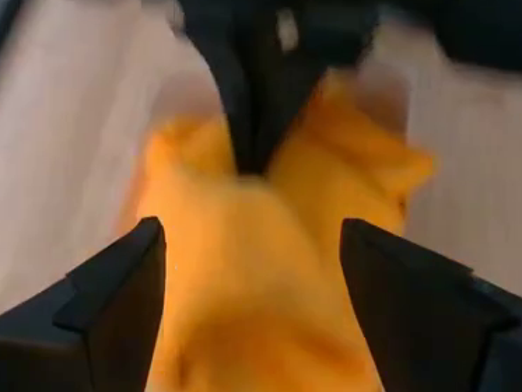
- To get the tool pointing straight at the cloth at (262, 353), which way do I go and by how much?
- Right by 0.8 centimeters / down by 6.4 centimeters
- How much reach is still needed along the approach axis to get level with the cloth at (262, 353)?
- 3.5 centimeters
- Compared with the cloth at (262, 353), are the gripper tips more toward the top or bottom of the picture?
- Top
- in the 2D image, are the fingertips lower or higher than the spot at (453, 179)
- Lower
